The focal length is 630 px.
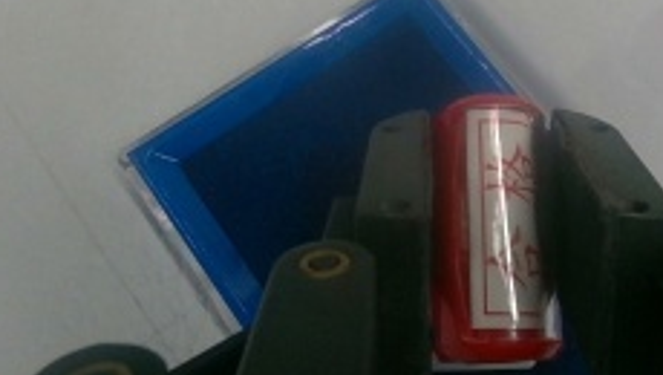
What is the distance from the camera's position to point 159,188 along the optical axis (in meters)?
0.147

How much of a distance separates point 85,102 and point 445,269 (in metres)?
0.118

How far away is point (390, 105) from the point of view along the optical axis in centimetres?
15.0

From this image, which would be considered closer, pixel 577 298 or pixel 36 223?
pixel 577 298

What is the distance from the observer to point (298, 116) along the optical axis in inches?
5.91

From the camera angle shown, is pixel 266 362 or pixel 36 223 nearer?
pixel 266 362

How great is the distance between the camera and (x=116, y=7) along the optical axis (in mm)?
177

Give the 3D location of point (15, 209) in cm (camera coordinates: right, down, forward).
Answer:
(-7.4, 0.4, 16.5)

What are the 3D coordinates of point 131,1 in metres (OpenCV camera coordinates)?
(-0.054, -0.051, 0.178)

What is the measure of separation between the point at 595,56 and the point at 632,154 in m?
0.095

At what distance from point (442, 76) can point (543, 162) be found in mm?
63

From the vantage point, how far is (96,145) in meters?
0.168

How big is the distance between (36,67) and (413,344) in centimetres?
13.8

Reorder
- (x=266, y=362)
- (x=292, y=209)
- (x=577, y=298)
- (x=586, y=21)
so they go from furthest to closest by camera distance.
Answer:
1. (x=586, y=21)
2. (x=292, y=209)
3. (x=577, y=298)
4. (x=266, y=362)

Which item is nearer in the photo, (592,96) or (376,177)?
(376,177)

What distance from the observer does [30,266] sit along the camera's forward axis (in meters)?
0.161

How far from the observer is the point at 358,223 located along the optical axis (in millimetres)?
77

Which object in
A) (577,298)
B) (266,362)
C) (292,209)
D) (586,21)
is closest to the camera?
(266,362)

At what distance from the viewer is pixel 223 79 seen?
0.170 meters

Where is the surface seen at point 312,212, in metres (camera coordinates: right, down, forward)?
(-0.004, 0.005, 0.145)

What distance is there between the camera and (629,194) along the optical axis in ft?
0.241

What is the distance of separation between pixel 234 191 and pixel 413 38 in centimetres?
5.6

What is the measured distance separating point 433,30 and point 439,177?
0.069m
